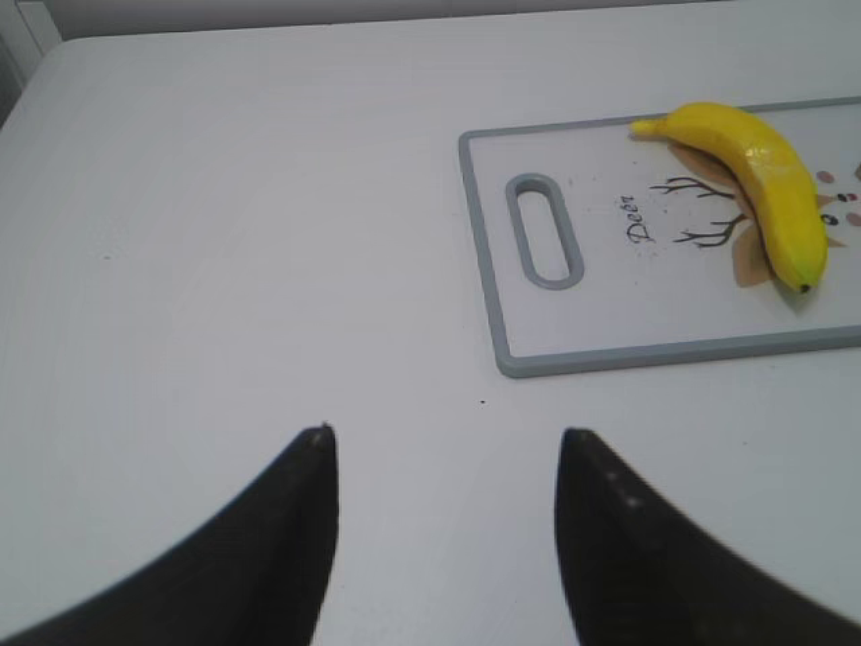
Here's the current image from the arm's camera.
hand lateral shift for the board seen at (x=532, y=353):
5.5 cm right
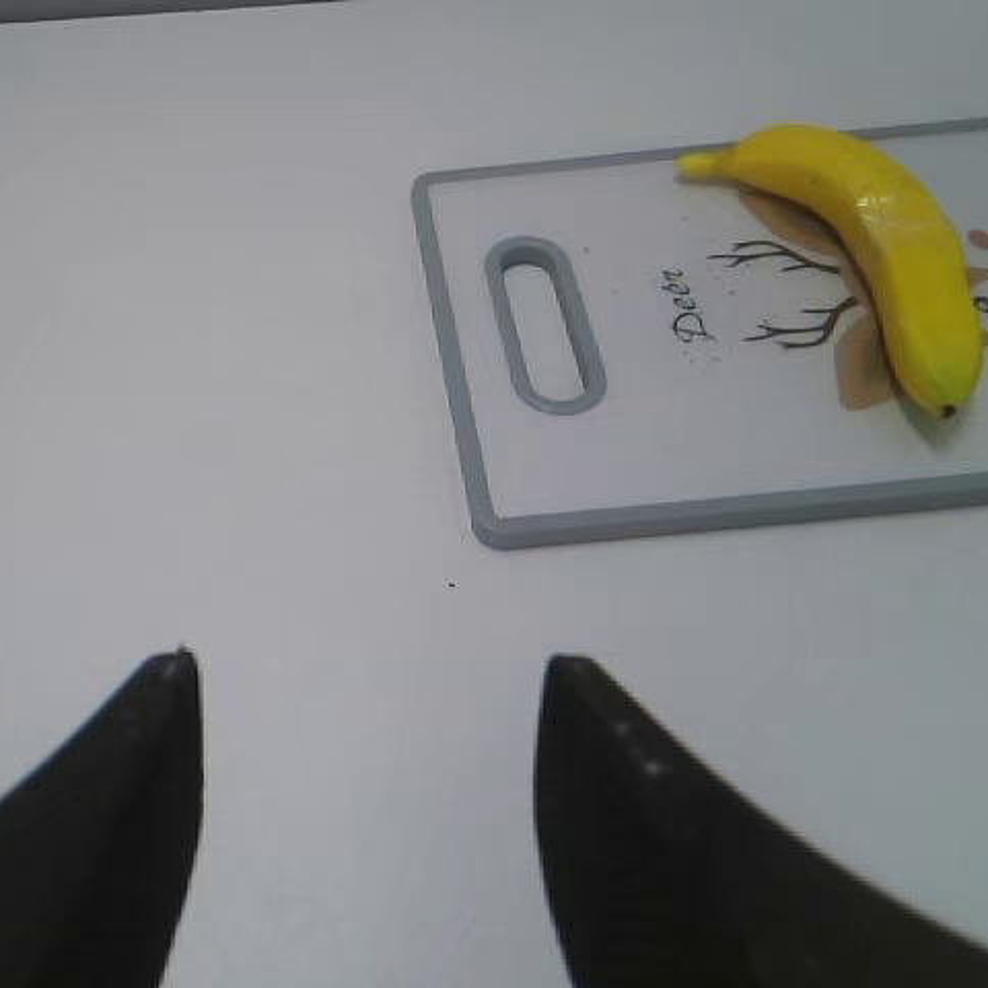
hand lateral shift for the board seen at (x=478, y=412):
5.1 cm right
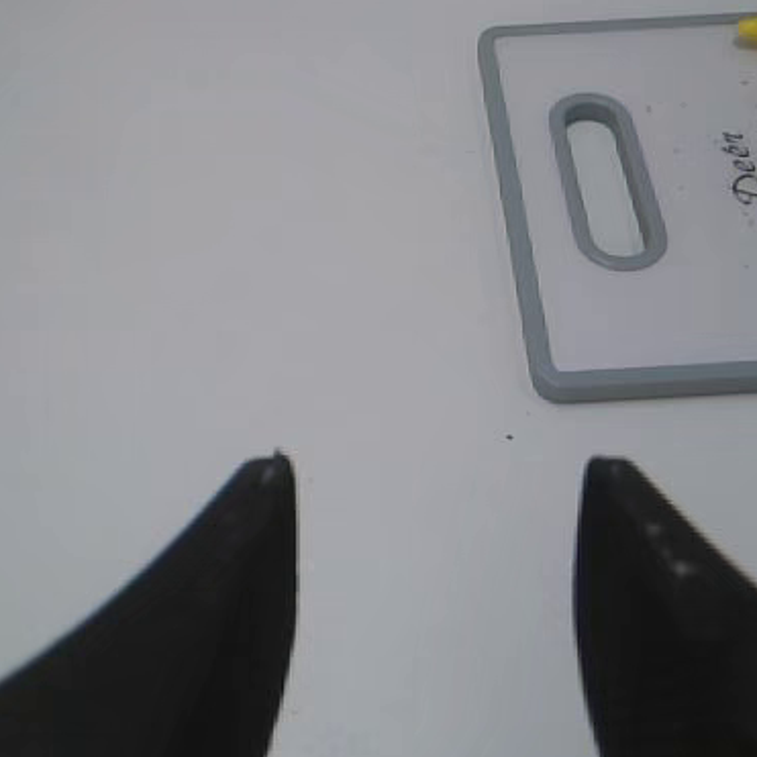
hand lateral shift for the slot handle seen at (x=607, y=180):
8.3 cm right
